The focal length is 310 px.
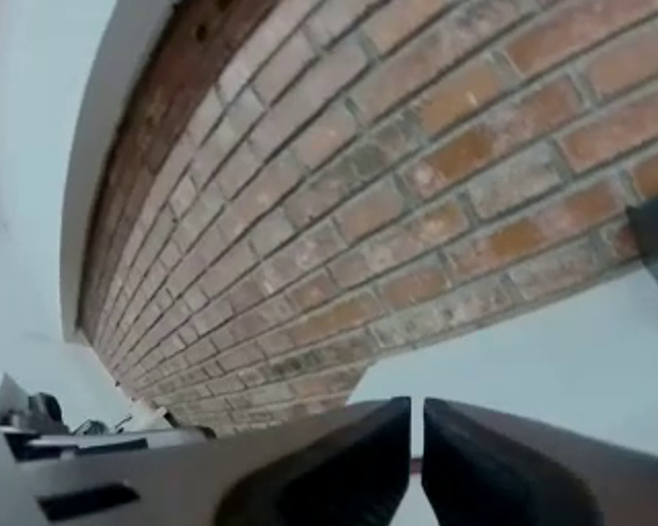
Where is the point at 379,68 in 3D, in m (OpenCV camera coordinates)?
(0.051, -0.236, 0.336)

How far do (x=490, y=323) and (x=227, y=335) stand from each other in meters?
0.618

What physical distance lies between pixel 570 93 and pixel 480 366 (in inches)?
13.06

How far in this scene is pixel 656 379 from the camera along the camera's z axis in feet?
0.483

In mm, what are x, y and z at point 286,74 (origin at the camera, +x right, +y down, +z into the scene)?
(-71, -264, 410)

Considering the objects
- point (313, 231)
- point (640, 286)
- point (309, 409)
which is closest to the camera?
point (640, 286)

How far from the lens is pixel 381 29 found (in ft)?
1.036

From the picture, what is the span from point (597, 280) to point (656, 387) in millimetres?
175

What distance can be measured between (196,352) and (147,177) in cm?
50.3

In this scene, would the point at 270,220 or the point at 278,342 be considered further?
the point at 278,342

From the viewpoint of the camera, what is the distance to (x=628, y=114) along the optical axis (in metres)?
0.202

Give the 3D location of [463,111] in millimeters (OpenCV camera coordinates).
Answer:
(144, -172, 303)

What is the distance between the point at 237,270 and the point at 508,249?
0.505 meters

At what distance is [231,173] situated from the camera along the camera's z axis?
544 mm

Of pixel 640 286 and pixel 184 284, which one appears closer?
pixel 640 286

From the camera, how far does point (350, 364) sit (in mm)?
573

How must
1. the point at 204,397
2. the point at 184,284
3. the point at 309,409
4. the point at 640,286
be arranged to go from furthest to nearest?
the point at 204,397 → the point at 184,284 → the point at 309,409 → the point at 640,286

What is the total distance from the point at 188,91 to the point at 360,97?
1.186 feet

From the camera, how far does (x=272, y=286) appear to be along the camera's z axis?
0.600 metres

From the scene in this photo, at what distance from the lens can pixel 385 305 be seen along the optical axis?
0.470 m

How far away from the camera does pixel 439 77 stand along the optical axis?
302 mm

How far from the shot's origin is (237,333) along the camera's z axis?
2.439ft

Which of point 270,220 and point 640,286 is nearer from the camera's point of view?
point 640,286
